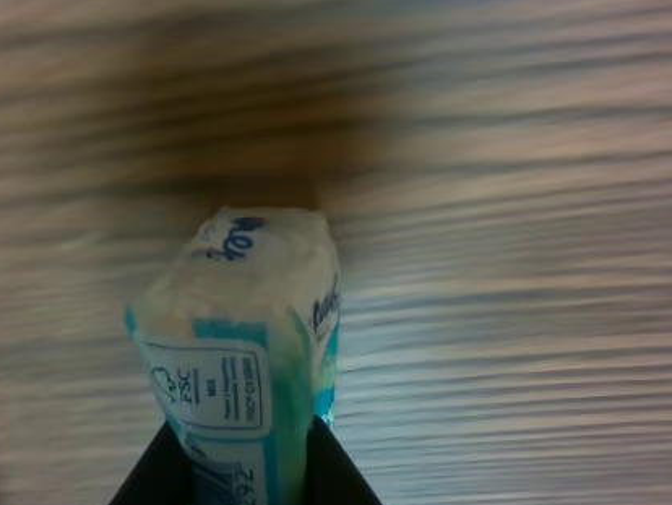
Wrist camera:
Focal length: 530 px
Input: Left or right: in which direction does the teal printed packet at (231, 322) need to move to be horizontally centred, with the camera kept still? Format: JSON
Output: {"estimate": "right"}
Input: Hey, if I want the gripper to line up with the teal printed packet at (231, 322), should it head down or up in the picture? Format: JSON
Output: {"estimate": "up"}
